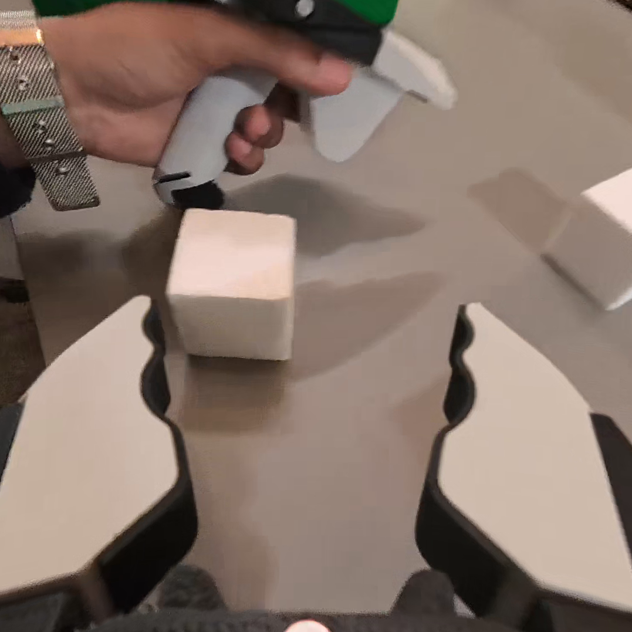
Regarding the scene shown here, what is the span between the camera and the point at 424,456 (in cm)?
20.6

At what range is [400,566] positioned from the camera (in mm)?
181

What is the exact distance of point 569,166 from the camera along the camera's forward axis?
0.33m

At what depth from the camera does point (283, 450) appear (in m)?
0.20

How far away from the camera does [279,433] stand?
0.681 ft

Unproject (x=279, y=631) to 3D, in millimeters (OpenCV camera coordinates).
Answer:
(-4, 35, 51)

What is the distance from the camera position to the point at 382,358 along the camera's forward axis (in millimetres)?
233

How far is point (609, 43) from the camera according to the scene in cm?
43.9

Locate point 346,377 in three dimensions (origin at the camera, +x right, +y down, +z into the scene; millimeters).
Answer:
(15, 30, 226)

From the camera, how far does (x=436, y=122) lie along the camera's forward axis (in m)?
0.35

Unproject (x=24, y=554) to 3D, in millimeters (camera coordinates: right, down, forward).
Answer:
(-39, 32, 62)

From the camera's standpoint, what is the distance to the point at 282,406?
0.21 metres
